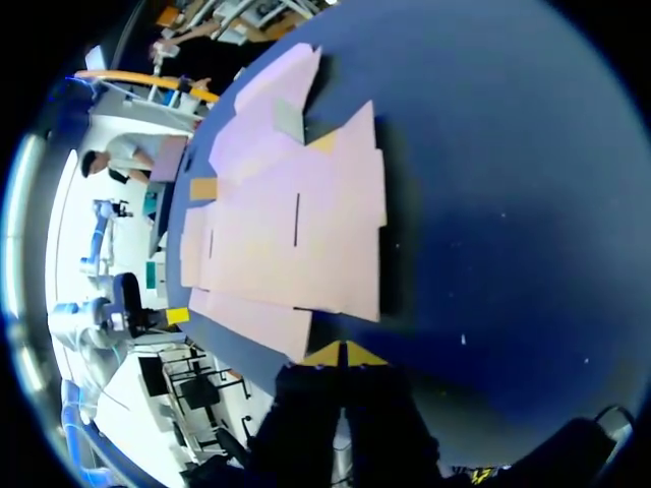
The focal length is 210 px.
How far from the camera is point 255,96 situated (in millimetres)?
255

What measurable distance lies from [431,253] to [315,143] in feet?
0.428

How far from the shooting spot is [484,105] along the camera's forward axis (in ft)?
0.274

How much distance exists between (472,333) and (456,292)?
0.024 meters

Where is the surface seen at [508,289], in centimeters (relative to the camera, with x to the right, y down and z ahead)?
(8.4, 1.4, 8.1)

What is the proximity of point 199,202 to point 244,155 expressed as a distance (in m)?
0.186

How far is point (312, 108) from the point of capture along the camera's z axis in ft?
0.557

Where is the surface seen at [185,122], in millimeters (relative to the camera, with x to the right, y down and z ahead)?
(-2435, -2188, 2142)

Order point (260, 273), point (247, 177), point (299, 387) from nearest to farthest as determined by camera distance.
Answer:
point (299, 387) → point (260, 273) → point (247, 177)

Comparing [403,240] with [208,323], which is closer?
[403,240]

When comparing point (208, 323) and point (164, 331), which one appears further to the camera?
point (164, 331)

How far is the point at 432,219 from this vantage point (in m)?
0.107

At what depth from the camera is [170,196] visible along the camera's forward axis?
99.3 centimetres

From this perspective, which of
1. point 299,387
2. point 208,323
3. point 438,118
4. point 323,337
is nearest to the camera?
point 299,387

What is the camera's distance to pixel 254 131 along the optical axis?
231 mm

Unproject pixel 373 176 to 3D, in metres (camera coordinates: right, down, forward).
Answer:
(0.018, -0.046, 0.107)

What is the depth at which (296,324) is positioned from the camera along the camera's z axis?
0.497 feet

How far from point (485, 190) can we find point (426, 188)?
3.5 cm

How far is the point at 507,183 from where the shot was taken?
8.2 centimetres

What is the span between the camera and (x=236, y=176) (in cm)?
24.3

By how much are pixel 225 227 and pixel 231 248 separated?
0.130 feet

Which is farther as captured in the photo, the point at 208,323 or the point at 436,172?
the point at 208,323
